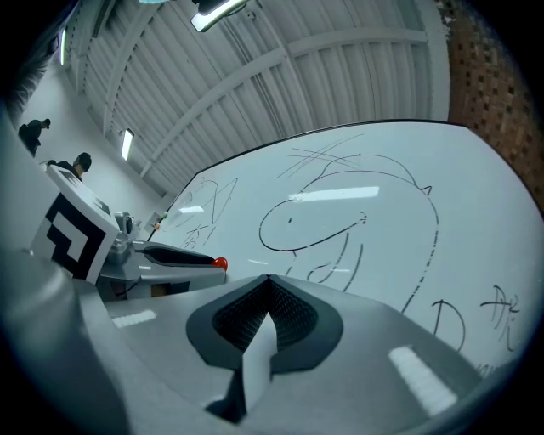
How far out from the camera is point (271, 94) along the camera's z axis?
3.552ft

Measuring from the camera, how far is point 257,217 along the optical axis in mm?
221

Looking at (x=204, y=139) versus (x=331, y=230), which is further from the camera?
(x=204, y=139)

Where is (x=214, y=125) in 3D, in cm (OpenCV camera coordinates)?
(-78.0, -121.7, 148.1)

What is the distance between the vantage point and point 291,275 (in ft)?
0.45

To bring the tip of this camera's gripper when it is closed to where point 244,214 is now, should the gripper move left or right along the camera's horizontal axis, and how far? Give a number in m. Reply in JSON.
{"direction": "left", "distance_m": 0.044}

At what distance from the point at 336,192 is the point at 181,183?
3.54m

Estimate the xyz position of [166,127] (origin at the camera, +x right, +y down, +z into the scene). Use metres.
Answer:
(-1.748, -1.442, 1.531)

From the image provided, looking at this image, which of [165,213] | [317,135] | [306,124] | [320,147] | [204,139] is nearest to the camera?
[320,147]

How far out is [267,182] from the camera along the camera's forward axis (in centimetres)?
27.6

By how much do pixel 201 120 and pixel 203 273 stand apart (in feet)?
6.94

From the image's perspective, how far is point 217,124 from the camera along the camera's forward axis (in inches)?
57.84

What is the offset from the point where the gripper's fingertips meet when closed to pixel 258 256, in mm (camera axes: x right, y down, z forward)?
(-10, 6, 65)

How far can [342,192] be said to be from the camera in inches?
6.99

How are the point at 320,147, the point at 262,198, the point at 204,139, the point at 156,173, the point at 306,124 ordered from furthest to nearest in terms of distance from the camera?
the point at 156,173 > the point at 204,139 > the point at 306,124 > the point at 320,147 > the point at 262,198

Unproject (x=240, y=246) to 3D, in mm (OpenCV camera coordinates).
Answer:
(-47, 52, 195)

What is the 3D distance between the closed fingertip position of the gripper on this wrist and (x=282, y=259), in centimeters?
5.3

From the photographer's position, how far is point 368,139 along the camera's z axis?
22.9 centimetres

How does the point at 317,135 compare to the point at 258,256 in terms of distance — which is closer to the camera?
the point at 258,256

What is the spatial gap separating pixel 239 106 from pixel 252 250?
173.5cm

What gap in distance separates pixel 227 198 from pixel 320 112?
4.847 feet

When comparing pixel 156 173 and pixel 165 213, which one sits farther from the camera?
pixel 156 173

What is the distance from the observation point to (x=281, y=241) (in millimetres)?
171

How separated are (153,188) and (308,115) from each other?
13.336 ft

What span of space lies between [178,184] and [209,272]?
12.011 ft

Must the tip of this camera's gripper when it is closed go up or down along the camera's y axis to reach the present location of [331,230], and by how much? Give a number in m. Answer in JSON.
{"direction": "up", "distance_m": 0.032}

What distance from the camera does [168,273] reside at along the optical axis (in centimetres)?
8.6
